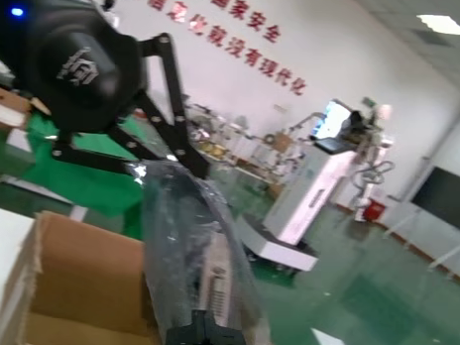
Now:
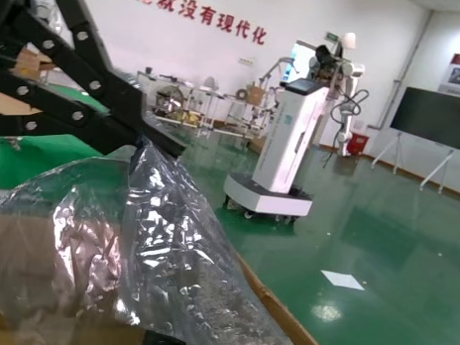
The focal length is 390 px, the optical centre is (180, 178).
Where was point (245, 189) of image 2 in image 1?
[254, 232]
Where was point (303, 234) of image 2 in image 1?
[302, 289]
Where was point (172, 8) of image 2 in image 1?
[220, 43]
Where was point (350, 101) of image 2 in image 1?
[373, 170]
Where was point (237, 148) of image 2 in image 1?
[254, 189]
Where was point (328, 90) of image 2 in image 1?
[354, 155]
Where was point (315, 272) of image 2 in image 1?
[306, 328]
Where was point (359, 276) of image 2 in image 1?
[349, 343]
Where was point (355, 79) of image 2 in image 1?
[382, 150]
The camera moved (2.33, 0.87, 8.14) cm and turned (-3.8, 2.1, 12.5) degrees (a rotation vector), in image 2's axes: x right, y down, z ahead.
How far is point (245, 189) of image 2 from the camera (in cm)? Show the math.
In image 1: (254, 232)
Lens distortion: small
With the camera's turn undone = (254, 232) rotated by (3.8, -2.1, -12.5) degrees = (246, 190)
Parallax in x = 246 − 245 = 1 px, too small to triangulate
Depth ≈ 313.4 cm
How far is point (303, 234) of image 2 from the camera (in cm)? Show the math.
In image 1: (302, 289)
Lens distortion: small
With the camera's turn undone = (302, 289) rotated by (3.8, -2.1, -12.5) degrees = (303, 234)
Parallax in x = 303 − 303 = 0 px, too small to triangulate
Depth ≈ 324.4 cm
